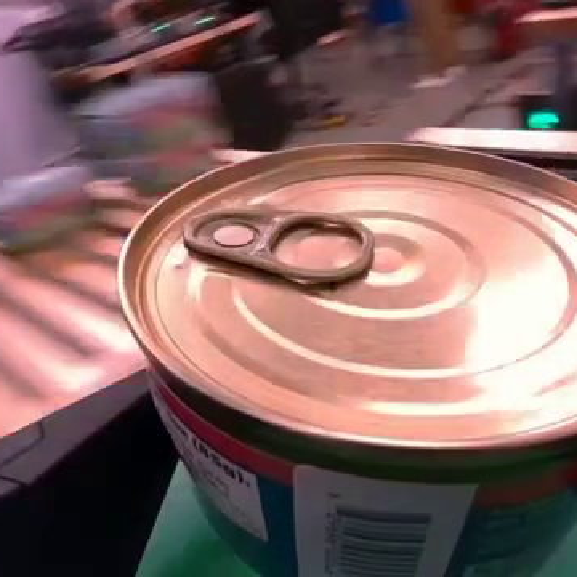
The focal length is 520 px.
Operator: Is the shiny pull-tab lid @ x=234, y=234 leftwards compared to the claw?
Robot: Yes
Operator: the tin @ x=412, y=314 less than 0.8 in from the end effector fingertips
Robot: No
